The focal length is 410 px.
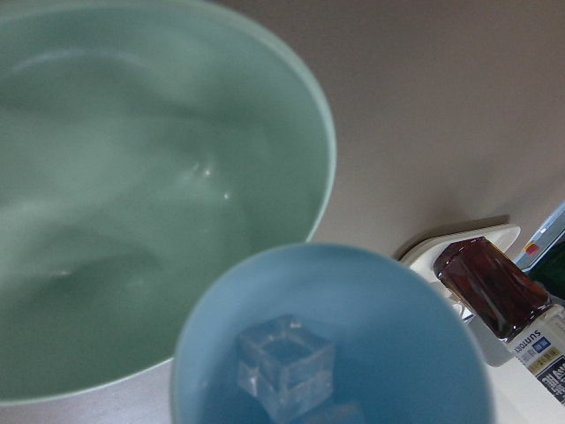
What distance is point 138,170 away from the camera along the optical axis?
0.17 m

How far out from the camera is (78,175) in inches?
6.05

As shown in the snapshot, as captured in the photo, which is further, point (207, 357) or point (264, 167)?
point (264, 167)

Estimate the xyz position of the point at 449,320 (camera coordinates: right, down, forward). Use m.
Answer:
(0.053, 0.034, 0.131)

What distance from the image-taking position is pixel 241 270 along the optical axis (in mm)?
125

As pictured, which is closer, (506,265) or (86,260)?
(86,260)

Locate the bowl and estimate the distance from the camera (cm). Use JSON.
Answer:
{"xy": [159, 177], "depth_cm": 17.2}

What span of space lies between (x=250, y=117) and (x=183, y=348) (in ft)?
0.31

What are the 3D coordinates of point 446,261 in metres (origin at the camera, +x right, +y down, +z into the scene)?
(0.171, 0.050, 0.429)

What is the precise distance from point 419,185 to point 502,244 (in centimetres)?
26.0

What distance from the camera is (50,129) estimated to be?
13.8 cm

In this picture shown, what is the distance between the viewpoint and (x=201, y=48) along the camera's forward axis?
0.14 meters

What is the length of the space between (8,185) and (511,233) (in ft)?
1.62

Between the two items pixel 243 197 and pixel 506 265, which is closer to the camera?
pixel 243 197

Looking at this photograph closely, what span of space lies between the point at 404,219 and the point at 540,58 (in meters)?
0.14

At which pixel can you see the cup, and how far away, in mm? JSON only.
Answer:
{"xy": [371, 283], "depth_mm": 138}

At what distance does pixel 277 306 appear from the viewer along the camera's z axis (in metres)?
0.14

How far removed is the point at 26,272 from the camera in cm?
16.6

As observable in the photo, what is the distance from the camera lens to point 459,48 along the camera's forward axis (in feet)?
0.73
